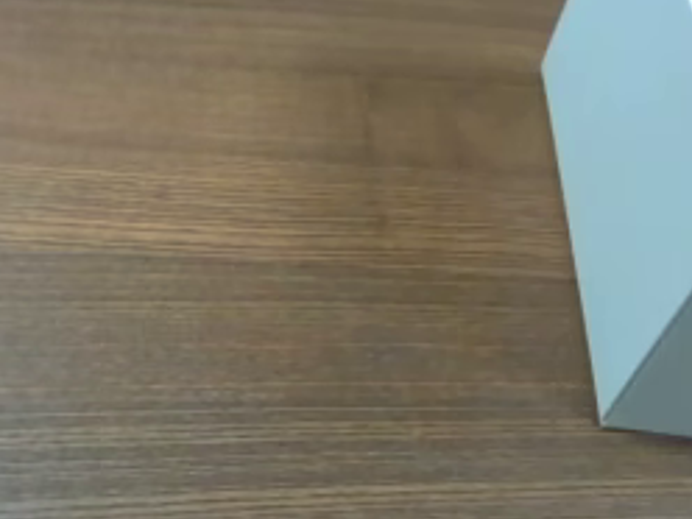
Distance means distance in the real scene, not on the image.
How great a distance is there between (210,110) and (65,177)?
63 mm

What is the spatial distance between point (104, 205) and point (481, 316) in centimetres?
13.0

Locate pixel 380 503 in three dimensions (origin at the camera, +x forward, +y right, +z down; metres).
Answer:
(0.245, 0.010, 0.067)

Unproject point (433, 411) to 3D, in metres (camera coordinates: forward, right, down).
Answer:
(0.268, 0.026, 0.046)

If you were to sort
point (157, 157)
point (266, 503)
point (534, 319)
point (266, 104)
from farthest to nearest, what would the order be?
point (266, 104) → point (157, 157) → point (534, 319) → point (266, 503)

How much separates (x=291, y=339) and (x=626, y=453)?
0.107 metres

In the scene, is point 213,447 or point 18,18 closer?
point 213,447

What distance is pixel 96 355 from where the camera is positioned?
0.862 feet

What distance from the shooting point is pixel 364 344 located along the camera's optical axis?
28.1cm

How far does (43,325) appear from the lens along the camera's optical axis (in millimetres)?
267

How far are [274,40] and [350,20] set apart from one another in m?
0.039

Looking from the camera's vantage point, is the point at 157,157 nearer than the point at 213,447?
No

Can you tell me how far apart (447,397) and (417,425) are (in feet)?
0.049

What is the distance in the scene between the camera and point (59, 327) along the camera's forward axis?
268 millimetres

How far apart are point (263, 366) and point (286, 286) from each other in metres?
0.033

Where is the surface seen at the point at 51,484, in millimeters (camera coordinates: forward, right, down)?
(234, -76, 59)

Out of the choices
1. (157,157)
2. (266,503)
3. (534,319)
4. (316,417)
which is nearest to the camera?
(266,503)

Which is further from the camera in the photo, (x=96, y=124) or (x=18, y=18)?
(x=18, y=18)

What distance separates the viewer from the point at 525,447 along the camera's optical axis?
0.869ft

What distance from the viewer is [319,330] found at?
0.925ft

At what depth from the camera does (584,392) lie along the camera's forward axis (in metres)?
0.282

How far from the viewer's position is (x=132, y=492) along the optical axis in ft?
0.775

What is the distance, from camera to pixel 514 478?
0.845 feet
